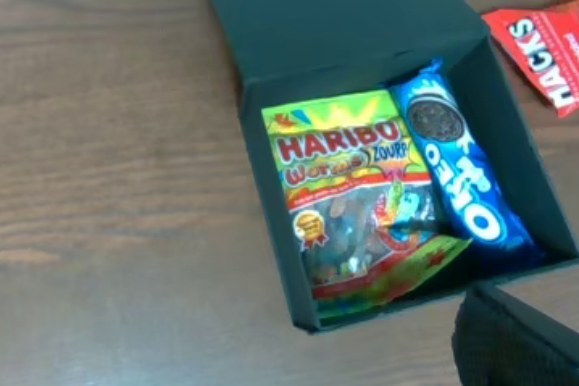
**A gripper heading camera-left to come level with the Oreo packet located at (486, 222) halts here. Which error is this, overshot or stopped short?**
overshot

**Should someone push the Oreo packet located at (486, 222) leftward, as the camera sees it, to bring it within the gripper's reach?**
yes

